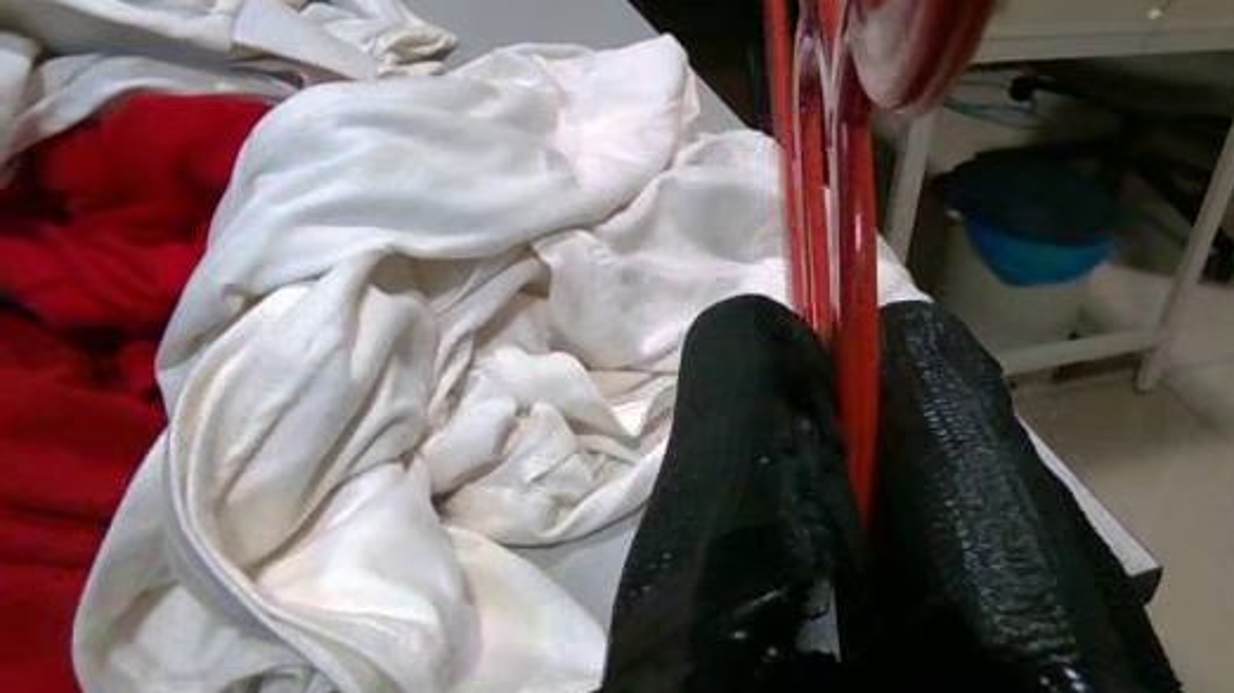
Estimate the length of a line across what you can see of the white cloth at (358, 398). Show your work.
True size ≈ 12.6 cm
Edges: (174, 317), (622, 516)
Apparent size = √((622 − 174)² + (516 − 317)²) = 490 px
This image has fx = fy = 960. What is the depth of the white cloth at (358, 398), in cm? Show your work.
Depth = focal length × true size / apparent size = 960 × 12.6 / 490 = 24.7 cm
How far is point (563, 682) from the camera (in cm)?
20.8
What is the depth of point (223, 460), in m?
0.20
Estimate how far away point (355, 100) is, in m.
0.28
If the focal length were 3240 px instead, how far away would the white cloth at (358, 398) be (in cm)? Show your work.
Depth = focal length × true size / apparent size = 3240 × 12.6 / 490 = 83.3 cm
